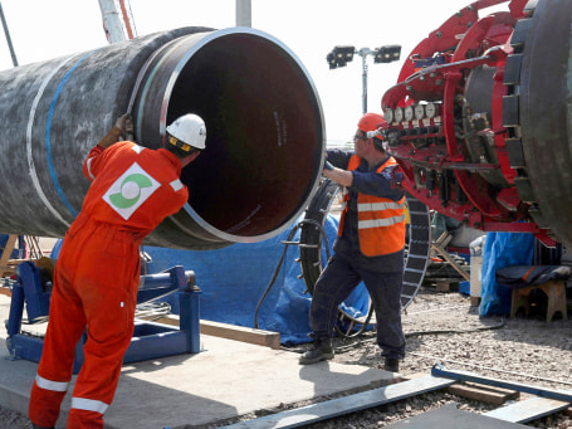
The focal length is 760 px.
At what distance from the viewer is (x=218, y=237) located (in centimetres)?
355

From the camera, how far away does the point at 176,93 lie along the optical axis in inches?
174

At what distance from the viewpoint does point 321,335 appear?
5.40 meters

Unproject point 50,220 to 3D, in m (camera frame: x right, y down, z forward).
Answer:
(-1.24, 0.03, 3.98)

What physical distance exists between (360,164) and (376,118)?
16.1 inches

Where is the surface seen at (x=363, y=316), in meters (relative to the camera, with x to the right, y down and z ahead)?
(0.80, 1.04, 7.78)

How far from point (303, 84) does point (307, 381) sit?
1961mm

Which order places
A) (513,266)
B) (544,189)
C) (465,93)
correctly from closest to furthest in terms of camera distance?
(544,189) → (465,93) → (513,266)

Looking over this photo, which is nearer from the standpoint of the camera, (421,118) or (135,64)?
(421,118)

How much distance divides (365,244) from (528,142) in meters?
3.79

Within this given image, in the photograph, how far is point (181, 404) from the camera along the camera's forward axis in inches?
171

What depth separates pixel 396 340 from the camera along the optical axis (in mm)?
5338

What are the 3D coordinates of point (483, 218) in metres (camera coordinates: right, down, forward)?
(0.59, 0.01, 2.27)

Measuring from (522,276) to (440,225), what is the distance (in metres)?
3.70

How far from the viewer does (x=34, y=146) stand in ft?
12.4

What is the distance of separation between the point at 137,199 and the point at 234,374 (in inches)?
78.8

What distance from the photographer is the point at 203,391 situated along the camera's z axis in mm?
4611

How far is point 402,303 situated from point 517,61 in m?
6.98

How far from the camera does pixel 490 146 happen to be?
2101mm

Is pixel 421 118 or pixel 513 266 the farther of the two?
pixel 513 266

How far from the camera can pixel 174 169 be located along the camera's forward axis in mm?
3453

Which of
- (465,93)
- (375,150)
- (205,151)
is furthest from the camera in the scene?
(375,150)

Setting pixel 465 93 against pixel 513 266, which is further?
pixel 513 266
